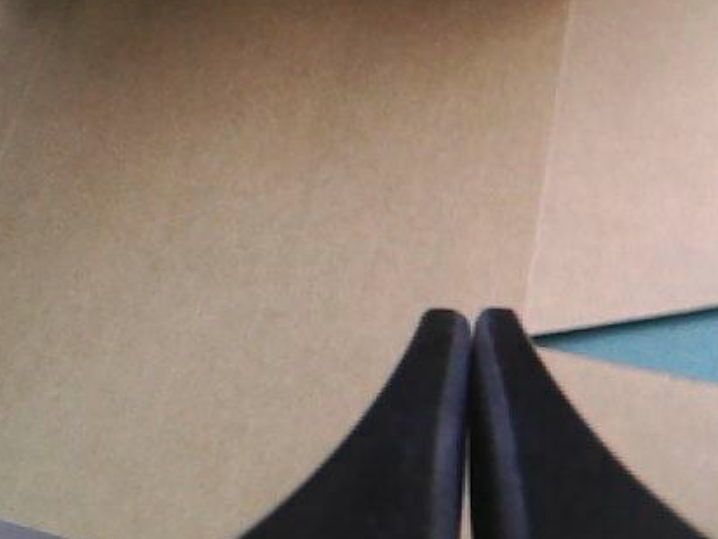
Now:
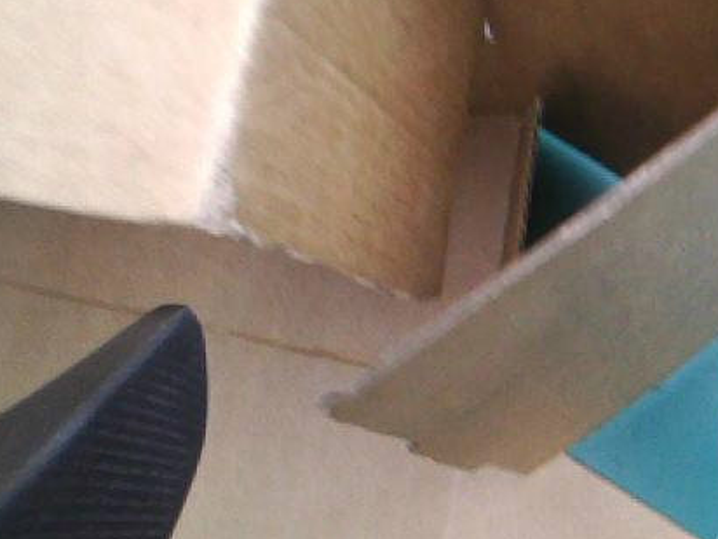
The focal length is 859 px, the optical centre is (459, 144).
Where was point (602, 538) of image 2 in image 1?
[628, 90]
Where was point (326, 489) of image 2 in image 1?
[404, 104]
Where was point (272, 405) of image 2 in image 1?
[353, 58]
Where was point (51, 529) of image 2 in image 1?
on the gripper
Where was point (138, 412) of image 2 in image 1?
on the gripper
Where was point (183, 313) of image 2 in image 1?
on the gripper
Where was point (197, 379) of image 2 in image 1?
on the gripper
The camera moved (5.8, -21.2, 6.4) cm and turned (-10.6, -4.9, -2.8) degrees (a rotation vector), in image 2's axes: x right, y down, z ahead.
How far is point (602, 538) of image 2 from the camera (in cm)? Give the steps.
In image 1: (628, 90)
Lens distortion: small
With the camera's turn undone = (628, 90) rotated by (10.6, 4.9, 2.8) degrees = (719, -66)
Parallax in y = -66 - 538 = -604 px
Pixels from centre = -66 - 144 = -210 px
Depth = (focal length * move down - pixels from centre * move ahead) / parallax = (859 * (-21.2) - (-210) * 6.4) / (-604) = (-18210.8 - (-1344)) / (-604) = -16866.8 / (-604) = 27.9 cm
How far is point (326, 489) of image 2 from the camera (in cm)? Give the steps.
In image 1: (404, 104)
Lens distortion: small
With the camera's turn undone = (404, 104) rotated by (10.6, 4.9, 2.8) degrees = (483, -59)
Parallax in y = -59 - 489 = -548 px
Pixels from centre = -59 - 144 = -203 px
Depth = (focal length * move down - pixels from centre * move ahead) / parallax = (859 * (-21.2) - (-203) * 6.4) / (-548) = (-18210.8 - (-1299.2)) / (-548) = -16911.6 / (-548) = 30.9 cm
